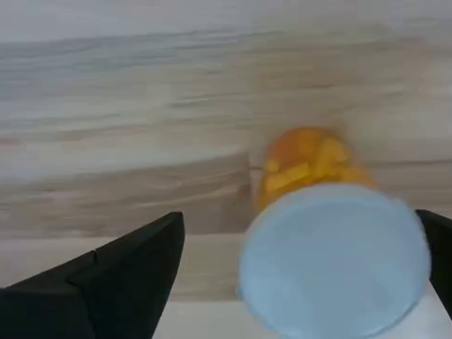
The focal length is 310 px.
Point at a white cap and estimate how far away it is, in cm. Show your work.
Location: (335, 260)
Endpoints: (240, 261), (429, 261)
Span in pixels = 429 - 240 = 189 px
Real span ≈ 4.5 cm
Distance = focal length * real span / span in pixels = 310 * 4.5 / 189 = 7.4 cm
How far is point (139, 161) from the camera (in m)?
0.13
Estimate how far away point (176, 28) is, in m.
0.11
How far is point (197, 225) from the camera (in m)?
0.15
